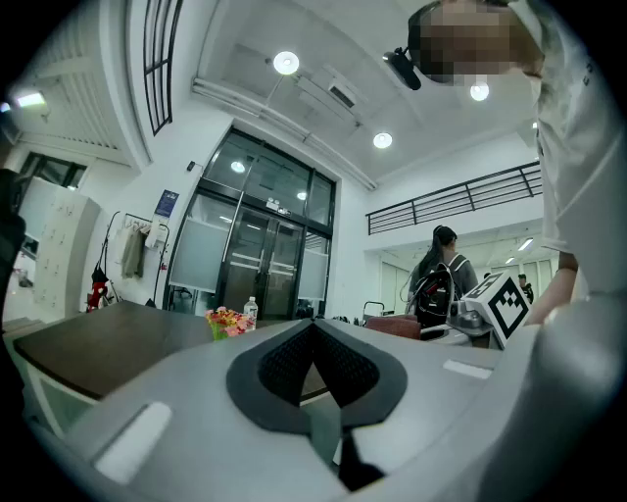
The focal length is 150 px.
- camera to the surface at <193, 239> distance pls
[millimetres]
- Roughly 2319 millimetres from the viewpoint.
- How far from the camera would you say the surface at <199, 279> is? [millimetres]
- It's roughly 2298 millimetres from the lens.
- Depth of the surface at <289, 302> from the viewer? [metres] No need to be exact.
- Estimated at 3.35 metres.
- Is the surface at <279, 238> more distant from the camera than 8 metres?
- no
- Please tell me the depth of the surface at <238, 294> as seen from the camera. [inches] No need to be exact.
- It's 106 inches away.
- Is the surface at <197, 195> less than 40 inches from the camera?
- no
